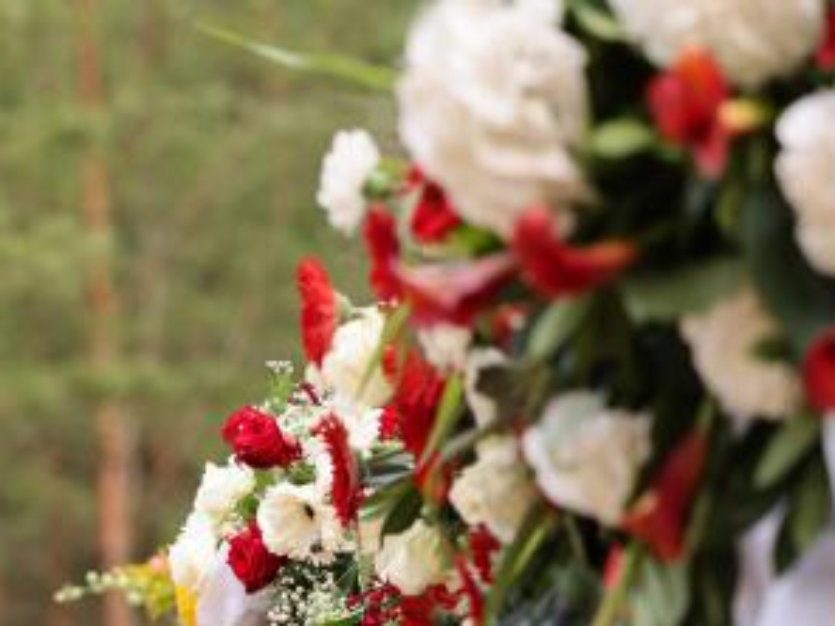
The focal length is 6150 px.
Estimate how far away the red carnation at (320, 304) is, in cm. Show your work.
Endpoints: (311, 256), (319, 364)
Real size ≈ 14.3 cm
Apparent size = √((319 − 311)² + (364 − 256)²) = 108 px
Depth = focal length × real size ÷ apparent size = 6150 × 14.3 ÷ 108 = 814.3 cm
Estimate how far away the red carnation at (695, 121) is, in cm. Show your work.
Endpoints: (704, 51), (704, 175)
Real size ≈ 10.5 cm
Apparent size = 175 − 51 = 124 px
Depth = focal length × real size ÷ apparent size = 6150 × 10.5 ÷ 124 = 520.8 cm
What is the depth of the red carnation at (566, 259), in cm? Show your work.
Endpoints: (515, 223), (627, 267)
Real size ≈ 10.4 cm
Apparent size = √((627 − 515)² + (267 − 223)²) = 120 px
Depth = focal length × real size ÷ apparent size = 6150 × 10.4 ÷ 120 = 533.0 cm
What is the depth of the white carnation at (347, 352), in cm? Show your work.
Endpoints: (369, 308), (369, 406)
Real size ≈ 12.3 cm
Apparent size = 406 − 308 = 98 px
Depth = focal length × real size ÷ apparent size = 6150 × 12.3 ÷ 98 = 771.9 cm
